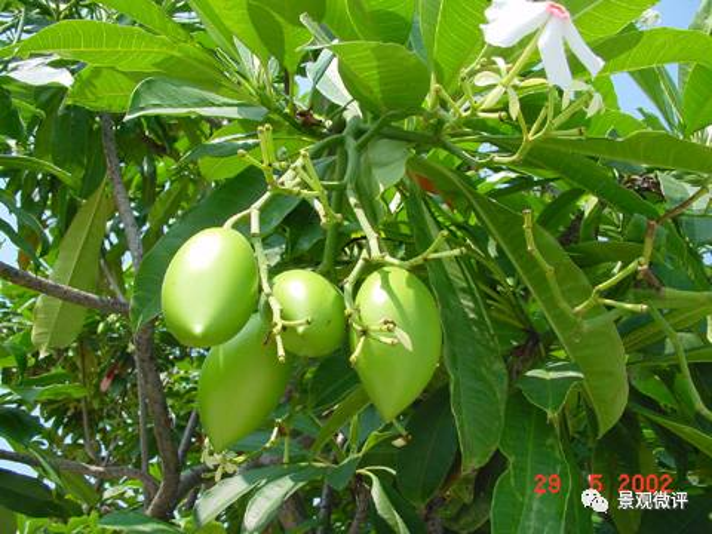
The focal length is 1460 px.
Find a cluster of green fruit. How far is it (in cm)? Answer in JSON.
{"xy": [304, 330], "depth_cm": 81.3}
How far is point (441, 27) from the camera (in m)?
0.948
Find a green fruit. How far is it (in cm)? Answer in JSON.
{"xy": [413, 333], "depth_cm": 82.9}
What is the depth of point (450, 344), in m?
0.919
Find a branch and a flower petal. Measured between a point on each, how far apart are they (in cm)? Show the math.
Branch: at (146, 341), depth ≈ 136.0 cm
Flower petal: at (555, 54), depth ≈ 80.0 cm
Gap in the image plane ≈ 35.8 cm
Depth gap = 136.0 - 80.0 = 56.0 cm
Total distance = √(gap in the image plane² + depth gap²) = √(35.8² + 56.0²) = 66.5 cm
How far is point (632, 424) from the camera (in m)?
1.170
